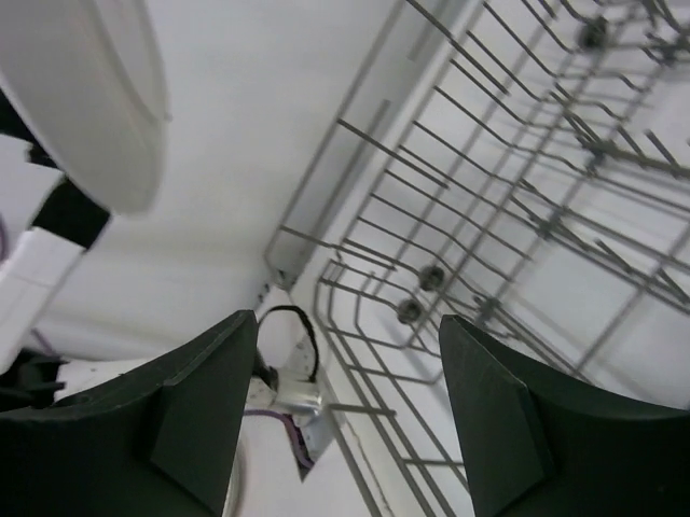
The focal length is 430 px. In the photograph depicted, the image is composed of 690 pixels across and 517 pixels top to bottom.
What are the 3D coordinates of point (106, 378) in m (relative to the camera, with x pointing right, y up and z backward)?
(-0.300, -0.140, -0.510)

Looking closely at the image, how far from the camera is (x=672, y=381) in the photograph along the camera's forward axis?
0.327 m

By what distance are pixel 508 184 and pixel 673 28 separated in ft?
0.694

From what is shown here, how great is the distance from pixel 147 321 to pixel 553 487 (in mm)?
986

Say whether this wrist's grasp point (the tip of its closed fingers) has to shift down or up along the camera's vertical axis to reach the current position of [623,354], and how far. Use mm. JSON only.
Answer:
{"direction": "down", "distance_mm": 57}

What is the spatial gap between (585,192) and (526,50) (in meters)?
0.213

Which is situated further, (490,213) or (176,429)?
(490,213)

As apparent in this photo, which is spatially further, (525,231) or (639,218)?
(525,231)

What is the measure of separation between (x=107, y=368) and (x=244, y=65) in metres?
0.540

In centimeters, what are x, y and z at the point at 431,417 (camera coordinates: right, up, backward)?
(9.2, -17.9, -49.3)

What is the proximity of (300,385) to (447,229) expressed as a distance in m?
0.323

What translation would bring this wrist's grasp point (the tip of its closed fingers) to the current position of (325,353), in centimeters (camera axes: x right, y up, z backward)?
(-4.3, -12.6, -54.4)

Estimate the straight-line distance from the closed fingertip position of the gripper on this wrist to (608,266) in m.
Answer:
0.341

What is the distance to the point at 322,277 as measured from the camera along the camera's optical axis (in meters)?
0.781

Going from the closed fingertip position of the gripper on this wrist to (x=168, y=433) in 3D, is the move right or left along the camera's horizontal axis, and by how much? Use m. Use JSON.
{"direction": "left", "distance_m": 0.032}

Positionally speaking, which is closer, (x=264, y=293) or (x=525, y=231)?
(x=525, y=231)

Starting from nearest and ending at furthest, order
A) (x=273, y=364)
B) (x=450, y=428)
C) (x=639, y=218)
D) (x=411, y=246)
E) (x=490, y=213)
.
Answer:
(x=639, y=218), (x=450, y=428), (x=490, y=213), (x=411, y=246), (x=273, y=364)

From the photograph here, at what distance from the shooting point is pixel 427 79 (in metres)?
0.734

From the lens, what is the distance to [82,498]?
0.192 ft

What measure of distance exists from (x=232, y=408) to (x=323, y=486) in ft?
1.785

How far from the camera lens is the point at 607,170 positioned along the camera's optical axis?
421mm

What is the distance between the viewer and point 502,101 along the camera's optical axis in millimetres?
572

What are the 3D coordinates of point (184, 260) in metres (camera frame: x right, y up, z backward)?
(-0.350, 0.007, -0.882)

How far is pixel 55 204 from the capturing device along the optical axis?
1.314ft

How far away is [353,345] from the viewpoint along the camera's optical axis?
64.9 cm

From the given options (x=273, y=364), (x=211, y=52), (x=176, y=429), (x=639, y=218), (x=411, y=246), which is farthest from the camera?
(x=273, y=364)

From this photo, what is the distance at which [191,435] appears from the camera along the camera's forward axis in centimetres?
9.1
